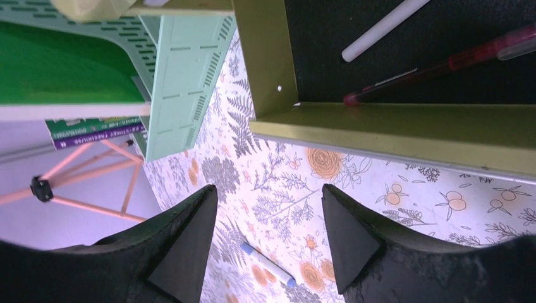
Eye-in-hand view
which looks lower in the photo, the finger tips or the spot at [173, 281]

The spot at [173, 281]

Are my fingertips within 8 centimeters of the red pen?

No

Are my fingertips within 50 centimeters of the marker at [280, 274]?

Yes

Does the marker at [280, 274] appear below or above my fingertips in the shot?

Below

